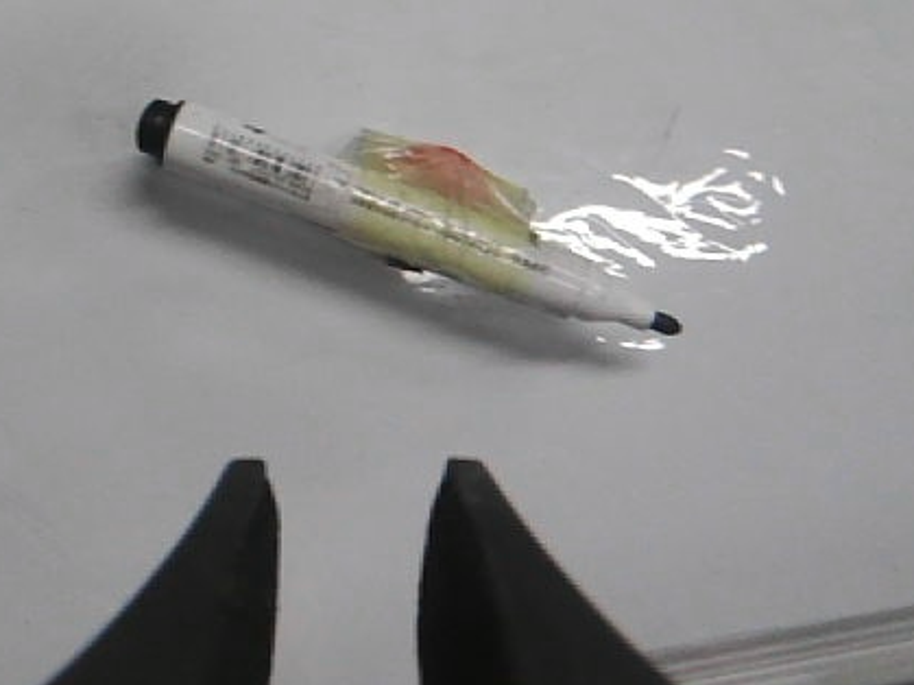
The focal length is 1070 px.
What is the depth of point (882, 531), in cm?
27.5
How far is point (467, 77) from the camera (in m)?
0.264
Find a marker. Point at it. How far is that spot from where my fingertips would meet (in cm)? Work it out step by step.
Where the fingertips would meet: pixel (351, 537), depth ≈ 11.6 cm
Marker: pixel (409, 199), depth ≈ 24.0 cm
Ahead = object depth - fingertip depth = 24.0 - 11.6 = 12.4 cm
Right of the fingertips ≈ 1.3 cm
Down from the fingertips ≈ -4.0 cm
Total distance = sqrt(ahead^2 + right^2 + down^2) = sqrt(12.4^2 + 1.3^2 + (-4.0)^2) = 13.1 cm
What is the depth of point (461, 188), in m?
0.246
